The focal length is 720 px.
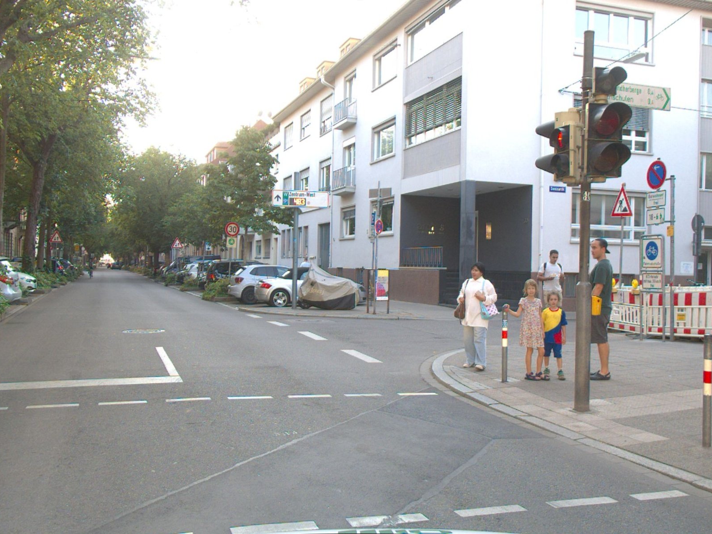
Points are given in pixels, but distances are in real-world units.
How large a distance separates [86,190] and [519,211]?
29273 mm

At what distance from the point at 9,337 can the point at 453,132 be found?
51.0 feet

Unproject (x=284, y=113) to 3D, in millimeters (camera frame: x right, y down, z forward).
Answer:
(-4541, -9256, 45345)

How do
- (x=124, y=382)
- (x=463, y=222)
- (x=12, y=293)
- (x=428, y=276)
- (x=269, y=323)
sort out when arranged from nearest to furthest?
(x=124, y=382) < (x=269, y=323) < (x=12, y=293) < (x=463, y=222) < (x=428, y=276)

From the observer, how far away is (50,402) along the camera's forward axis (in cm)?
769

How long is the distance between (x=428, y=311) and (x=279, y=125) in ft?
96.5

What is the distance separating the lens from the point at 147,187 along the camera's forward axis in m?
62.4

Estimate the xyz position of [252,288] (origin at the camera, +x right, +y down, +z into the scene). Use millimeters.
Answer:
(-3887, 775, 26902)

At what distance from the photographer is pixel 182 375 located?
9458 mm

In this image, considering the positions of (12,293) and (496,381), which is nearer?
(496,381)

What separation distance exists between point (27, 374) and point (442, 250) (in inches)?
686

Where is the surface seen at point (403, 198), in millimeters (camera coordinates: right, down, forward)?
(1887, -2571, 28274)

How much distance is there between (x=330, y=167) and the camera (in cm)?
3768

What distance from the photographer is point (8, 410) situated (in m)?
7.30

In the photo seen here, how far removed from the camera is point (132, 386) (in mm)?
8609

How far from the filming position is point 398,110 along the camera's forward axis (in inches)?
1129

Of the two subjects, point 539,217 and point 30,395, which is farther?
point 539,217

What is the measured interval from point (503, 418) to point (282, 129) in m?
42.1

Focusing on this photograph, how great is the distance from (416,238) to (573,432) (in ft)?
71.1

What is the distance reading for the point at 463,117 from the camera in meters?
23.5

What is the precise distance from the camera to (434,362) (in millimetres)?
11302

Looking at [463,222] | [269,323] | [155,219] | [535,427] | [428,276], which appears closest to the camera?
[535,427]

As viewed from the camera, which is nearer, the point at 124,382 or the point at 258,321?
the point at 124,382
